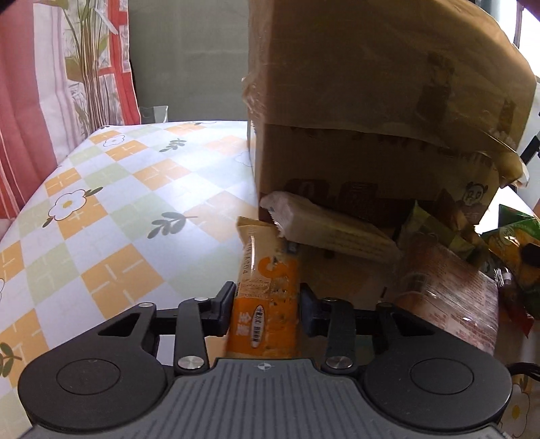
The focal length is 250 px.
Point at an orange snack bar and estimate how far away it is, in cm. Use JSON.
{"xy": [267, 297], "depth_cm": 12.2}
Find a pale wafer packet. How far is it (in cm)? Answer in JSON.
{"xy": [331, 230], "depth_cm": 14.5}
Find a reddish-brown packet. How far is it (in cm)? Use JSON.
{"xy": [449, 297], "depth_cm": 12.1}
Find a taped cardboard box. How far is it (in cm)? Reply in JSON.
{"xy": [388, 111], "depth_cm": 14.2}
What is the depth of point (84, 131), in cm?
40.5
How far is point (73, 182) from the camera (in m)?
0.259
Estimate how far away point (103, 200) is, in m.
0.235
